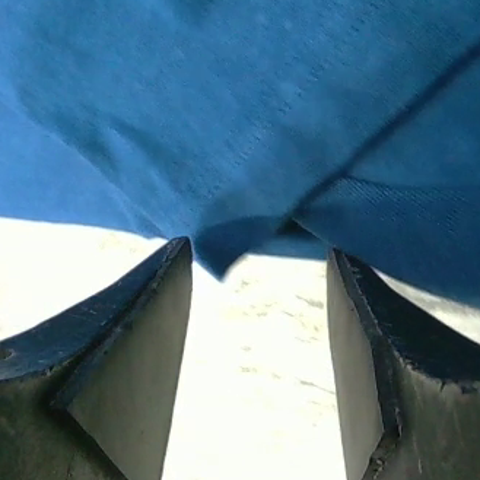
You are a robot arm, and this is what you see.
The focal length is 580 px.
gripper lateral delta to the blue cloth located at <438, 53>:
3.5 centimeters right
the blue cloth located at <438, 53> depth estimate:
10.5 centimeters
